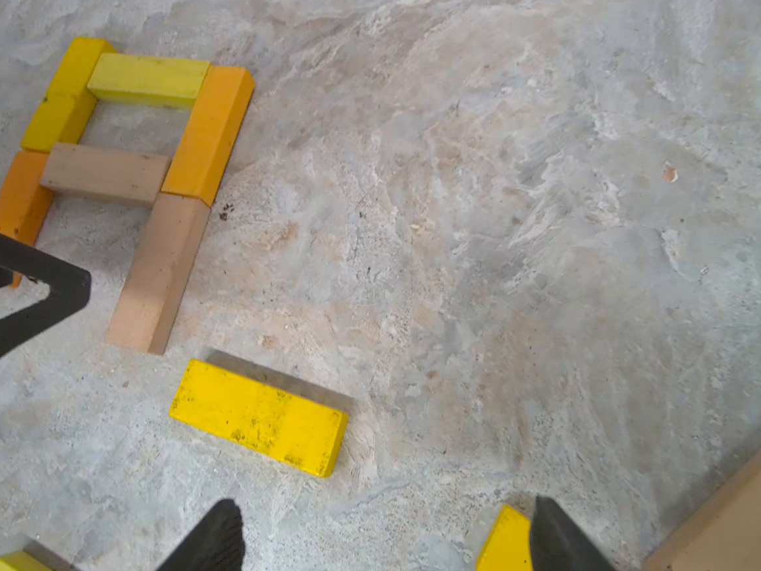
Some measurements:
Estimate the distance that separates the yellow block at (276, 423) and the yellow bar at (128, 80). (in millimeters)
255 mm
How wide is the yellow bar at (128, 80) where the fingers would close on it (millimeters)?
34 mm
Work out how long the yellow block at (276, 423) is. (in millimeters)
93 mm
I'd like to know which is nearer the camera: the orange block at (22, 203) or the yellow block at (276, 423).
The yellow block
